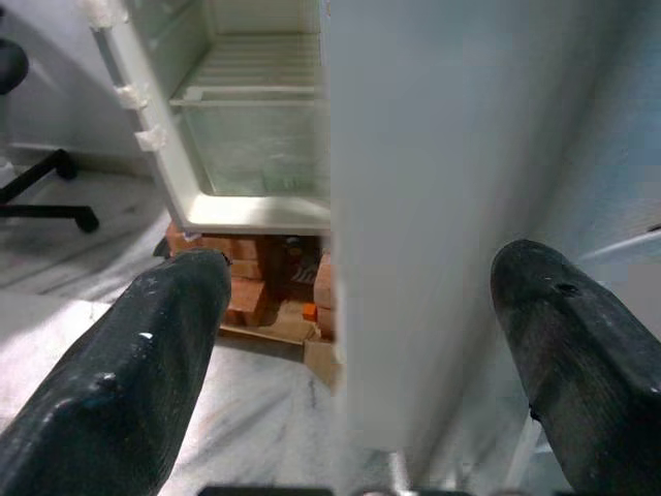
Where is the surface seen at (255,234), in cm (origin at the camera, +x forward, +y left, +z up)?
(82.9, 15.2, 2.8)

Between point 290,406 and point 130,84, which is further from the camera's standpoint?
point 290,406

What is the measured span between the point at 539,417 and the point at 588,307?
0.026 meters

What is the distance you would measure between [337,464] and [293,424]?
10.8 cm

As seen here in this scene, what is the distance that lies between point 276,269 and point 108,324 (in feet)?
3.010

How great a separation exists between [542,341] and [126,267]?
1101 millimetres

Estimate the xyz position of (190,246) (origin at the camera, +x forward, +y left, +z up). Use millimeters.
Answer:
(883, 299, 4)

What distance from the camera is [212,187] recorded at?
0.862 m

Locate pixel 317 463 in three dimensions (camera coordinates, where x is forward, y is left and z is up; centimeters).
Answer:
(74.7, 2.8, -38.2)

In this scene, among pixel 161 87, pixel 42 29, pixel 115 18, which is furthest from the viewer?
pixel 42 29

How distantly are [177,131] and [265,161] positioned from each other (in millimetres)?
166

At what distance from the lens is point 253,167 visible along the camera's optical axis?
822 mm

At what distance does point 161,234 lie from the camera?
3.613 feet

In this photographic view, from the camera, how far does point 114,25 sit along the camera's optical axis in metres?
0.577

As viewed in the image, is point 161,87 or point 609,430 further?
point 161,87

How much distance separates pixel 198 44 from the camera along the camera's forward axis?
818 millimetres

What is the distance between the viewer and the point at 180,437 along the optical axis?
0.079 metres

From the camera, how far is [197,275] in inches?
3.22

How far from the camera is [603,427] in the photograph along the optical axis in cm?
6.1

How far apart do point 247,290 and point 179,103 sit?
0.399 meters

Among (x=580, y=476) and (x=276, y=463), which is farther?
(x=276, y=463)

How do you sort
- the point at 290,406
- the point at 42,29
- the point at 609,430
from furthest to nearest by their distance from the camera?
the point at 42,29 > the point at 290,406 > the point at 609,430

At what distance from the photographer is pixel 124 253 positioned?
106.0 centimetres
